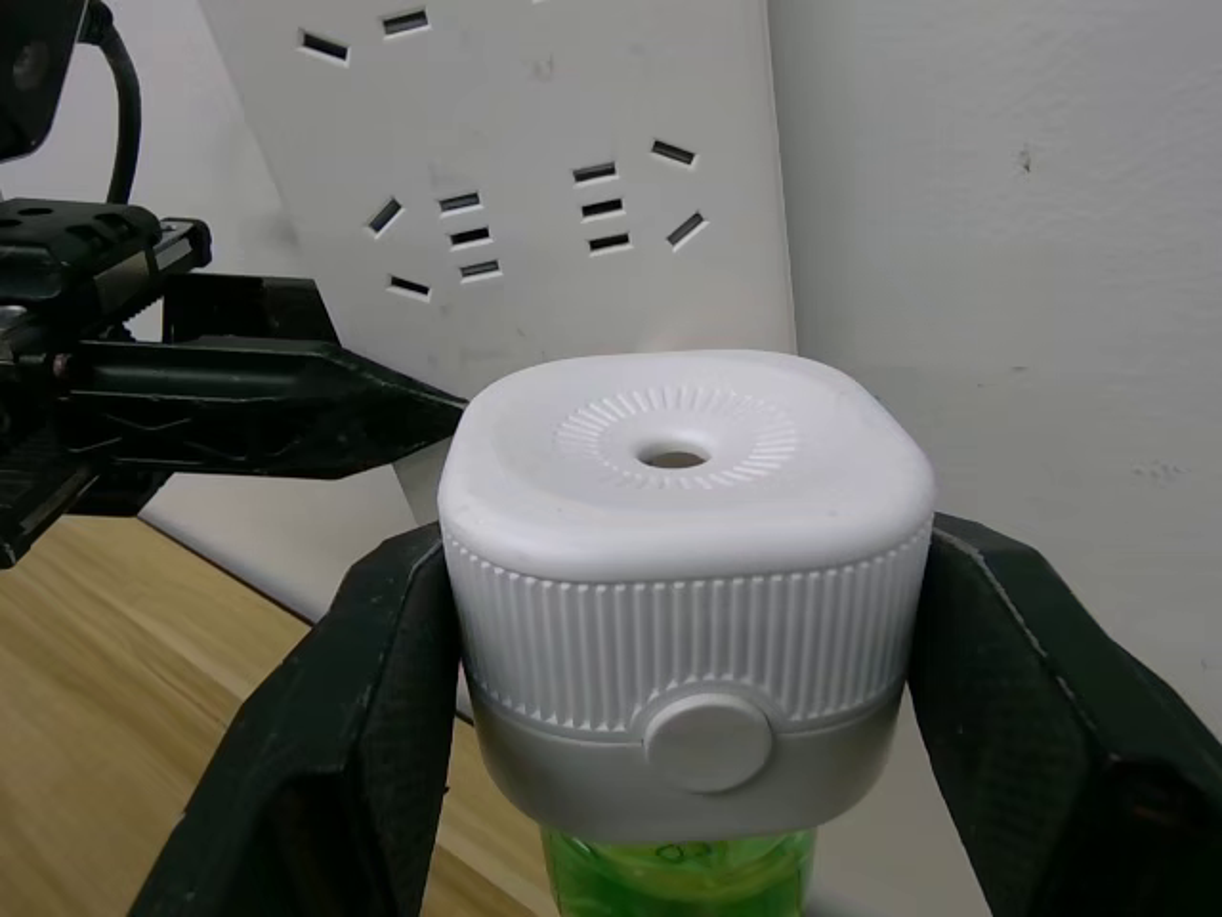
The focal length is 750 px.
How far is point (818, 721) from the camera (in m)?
0.078
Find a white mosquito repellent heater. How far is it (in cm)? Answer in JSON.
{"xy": [688, 516], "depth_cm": 7.2}
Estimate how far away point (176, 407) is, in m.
0.128
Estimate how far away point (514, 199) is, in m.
0.121
